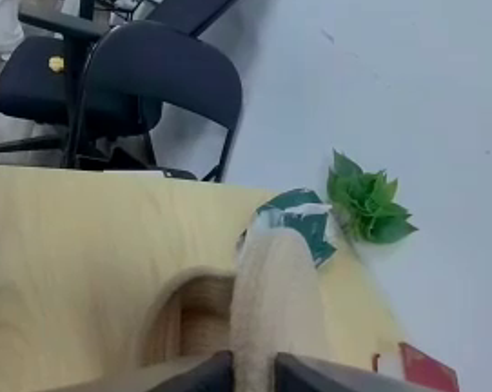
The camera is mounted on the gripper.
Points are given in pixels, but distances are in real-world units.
Straight-line distance, point (474, 193) to point (323, 294): 11.5 inches.
When point (155, 144) and the lid at pixel (277, 286) are compared by camera distance, the farther is point (155, 144).
A straight line from the lid at pixel (277, 286) to point (155, 144) would be 54.0 inches long.
Point (323, 294) sits 14.8 inches from the camera.
Along the camera's viewing axis, point (411, 44) is 17.9 inches out.
The z-distance from the camera to point (474, 193) is 14.1 inches.
The distance separating point (411, 44) and point (400, 273) is roughly 17.3 inches.
